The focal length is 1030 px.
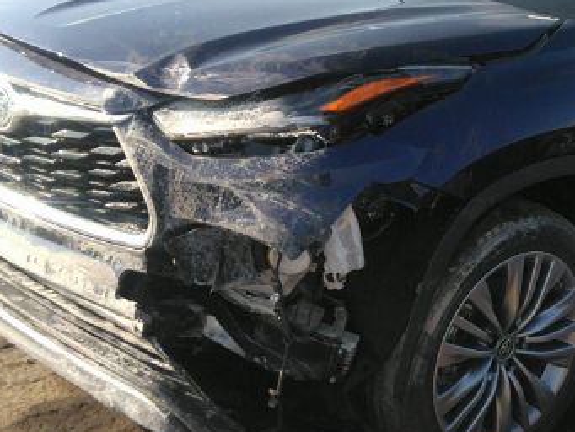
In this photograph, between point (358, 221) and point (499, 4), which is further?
point (499, 4)

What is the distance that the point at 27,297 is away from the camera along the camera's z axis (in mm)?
2976

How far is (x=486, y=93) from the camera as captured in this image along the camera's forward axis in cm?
272

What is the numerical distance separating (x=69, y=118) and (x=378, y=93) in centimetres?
80

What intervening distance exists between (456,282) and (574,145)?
56cm

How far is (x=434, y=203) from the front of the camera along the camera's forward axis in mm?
2568

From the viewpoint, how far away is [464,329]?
2828mm

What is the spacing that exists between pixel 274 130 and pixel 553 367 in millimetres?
1241

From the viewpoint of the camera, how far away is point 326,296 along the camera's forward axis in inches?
99.7

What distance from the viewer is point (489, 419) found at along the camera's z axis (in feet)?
9.85

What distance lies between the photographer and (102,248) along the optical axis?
2689 mm

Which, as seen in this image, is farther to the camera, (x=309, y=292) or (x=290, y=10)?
(x=290, y=10)

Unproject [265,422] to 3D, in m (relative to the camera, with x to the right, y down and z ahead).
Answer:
(-0.05, 0.50, 2.56)

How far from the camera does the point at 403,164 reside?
2.52 m

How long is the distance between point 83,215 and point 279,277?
60 cm

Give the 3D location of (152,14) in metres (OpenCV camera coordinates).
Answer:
(-0.39, -0.59, 3.08)

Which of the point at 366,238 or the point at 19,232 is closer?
the point at 366,238

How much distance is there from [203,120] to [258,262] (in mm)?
375

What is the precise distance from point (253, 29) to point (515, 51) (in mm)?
742

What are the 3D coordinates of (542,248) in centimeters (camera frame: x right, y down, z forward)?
(72, 10, 288)

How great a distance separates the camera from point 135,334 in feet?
8.69
